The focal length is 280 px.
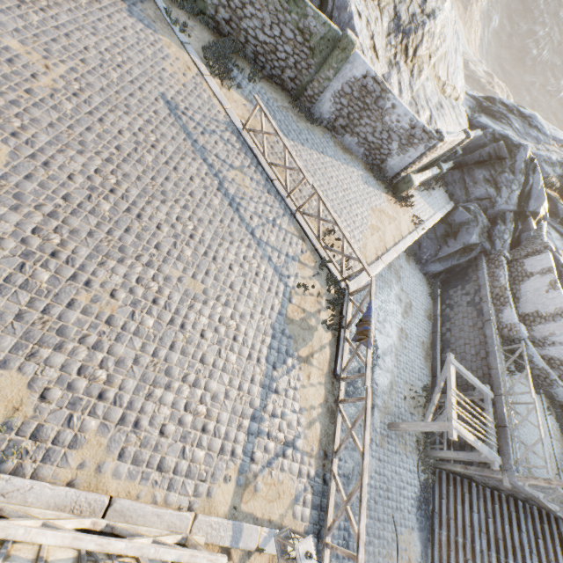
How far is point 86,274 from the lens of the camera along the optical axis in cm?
557

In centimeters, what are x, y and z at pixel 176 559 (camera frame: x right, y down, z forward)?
(-142, 376, 380)

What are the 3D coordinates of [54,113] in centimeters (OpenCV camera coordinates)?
(-524, -390, 652)

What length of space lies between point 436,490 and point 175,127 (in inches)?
708

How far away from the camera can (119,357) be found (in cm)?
533

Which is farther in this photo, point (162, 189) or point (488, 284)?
point (488, 284)

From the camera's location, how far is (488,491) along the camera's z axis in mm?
12797

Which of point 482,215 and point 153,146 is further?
point 482,215

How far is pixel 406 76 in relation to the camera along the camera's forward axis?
16.6 metres

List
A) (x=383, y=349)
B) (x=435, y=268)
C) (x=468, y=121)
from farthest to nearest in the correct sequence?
(x=468, y=121) → (x=435, y=268) → (x=383, y=349)

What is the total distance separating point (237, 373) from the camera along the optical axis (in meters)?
6.50

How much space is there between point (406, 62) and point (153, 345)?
68.0ft

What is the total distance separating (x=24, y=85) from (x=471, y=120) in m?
28.0

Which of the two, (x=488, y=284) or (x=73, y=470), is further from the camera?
(x=488, y=284)

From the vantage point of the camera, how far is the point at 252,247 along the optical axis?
8250 mm

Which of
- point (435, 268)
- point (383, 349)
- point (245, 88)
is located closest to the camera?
point (245, 88)

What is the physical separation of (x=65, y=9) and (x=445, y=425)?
18.3m

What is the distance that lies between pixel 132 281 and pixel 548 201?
31064 millimetres

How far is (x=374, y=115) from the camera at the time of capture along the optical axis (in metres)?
13.0

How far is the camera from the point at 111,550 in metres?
3.48

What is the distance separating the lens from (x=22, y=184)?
18.3 feet

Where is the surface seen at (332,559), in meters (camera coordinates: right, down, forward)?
(1.66, 9.13, 9.26)

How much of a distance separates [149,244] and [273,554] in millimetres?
6887
